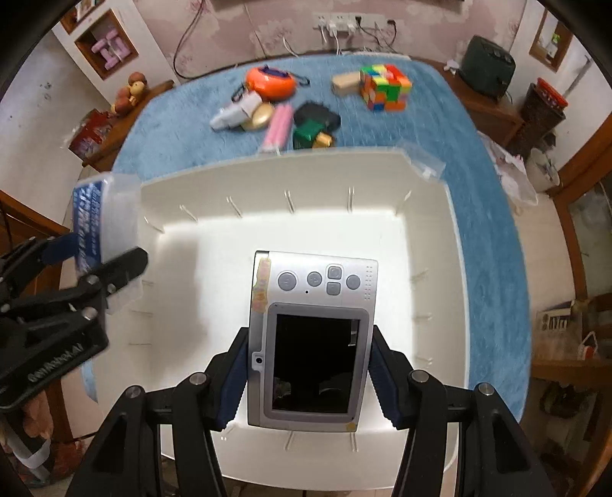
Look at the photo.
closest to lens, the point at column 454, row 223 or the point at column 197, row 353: the point at column 454, row 223
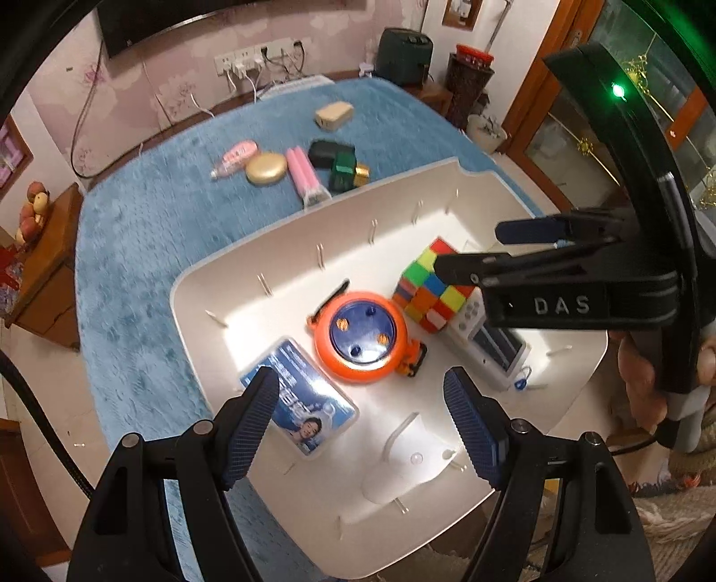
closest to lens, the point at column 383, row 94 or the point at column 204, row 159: the point at column 204, row 159
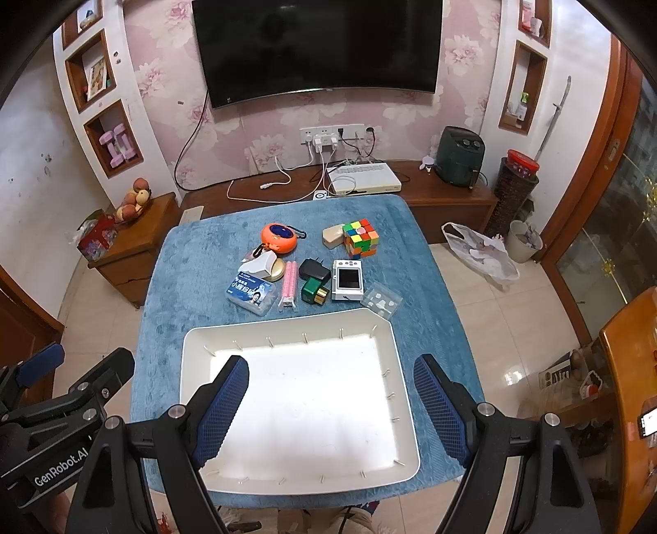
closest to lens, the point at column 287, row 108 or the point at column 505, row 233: the point at column 287, row 108
